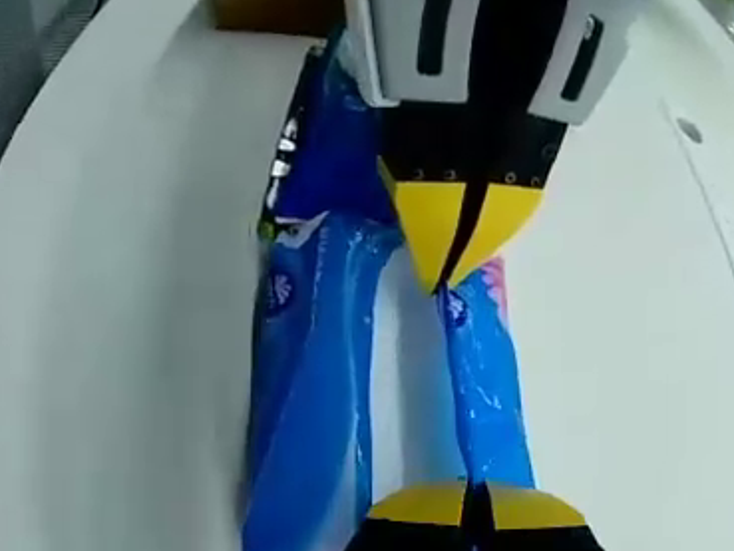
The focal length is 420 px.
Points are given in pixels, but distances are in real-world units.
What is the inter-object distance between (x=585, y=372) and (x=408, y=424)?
10.1 cm

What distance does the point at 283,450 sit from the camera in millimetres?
114

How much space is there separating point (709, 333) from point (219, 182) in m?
0.328

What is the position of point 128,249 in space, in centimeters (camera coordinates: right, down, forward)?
(-12.0, -1.3, 18.5)

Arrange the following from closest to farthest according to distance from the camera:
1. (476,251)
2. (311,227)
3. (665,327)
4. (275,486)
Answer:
1. (275,486)
2. (476,251)
3. (311,227)
4. (665,327)

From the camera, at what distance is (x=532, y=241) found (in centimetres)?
22.5

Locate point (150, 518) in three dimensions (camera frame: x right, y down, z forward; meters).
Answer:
(-0.097, 0.096, 0.137)

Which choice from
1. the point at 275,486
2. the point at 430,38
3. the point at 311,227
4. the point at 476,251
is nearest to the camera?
the point at 430,38

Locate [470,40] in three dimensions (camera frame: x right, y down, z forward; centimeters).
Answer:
(2.1, -5.6, 8.7)

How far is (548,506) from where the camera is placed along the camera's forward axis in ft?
0.272

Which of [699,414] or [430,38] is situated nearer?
[430,38]

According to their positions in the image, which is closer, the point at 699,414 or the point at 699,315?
the point at 699,414

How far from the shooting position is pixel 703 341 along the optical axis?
218 millimetres

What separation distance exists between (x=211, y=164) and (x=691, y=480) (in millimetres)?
330

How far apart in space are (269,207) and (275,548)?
0.151 m

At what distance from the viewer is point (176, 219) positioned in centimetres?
19.5

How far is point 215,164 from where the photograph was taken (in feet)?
0.695

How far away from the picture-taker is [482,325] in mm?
147

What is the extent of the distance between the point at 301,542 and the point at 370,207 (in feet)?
0.409

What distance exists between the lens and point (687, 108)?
0.358m

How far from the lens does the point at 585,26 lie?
0.087m

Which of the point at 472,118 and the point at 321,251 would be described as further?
the point at 321,251

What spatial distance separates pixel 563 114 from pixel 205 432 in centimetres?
17.3
